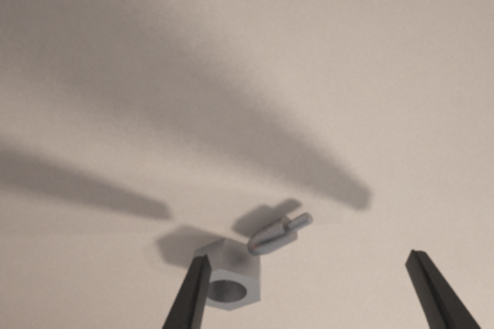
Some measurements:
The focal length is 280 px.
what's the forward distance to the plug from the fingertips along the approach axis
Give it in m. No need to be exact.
Approx. 0.01 m

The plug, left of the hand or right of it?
Left

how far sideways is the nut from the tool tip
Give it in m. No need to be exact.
Left by 0.03 m

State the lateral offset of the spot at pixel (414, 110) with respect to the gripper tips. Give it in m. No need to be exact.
Right by 0.03 m

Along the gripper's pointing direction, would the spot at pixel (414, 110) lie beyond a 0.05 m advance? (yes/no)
No

